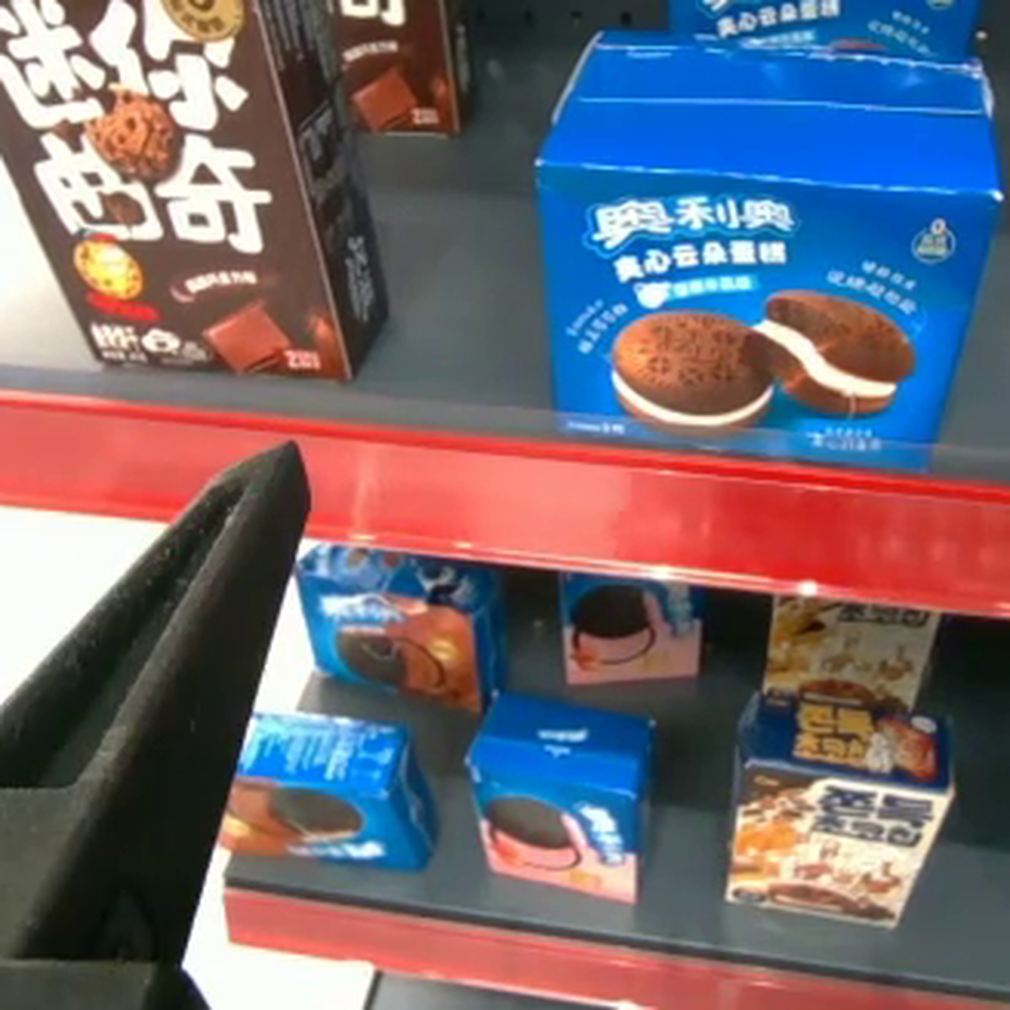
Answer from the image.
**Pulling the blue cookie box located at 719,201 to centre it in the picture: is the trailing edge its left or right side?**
right

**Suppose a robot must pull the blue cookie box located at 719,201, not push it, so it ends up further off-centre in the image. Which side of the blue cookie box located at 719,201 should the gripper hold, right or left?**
right

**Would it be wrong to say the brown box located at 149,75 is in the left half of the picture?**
no

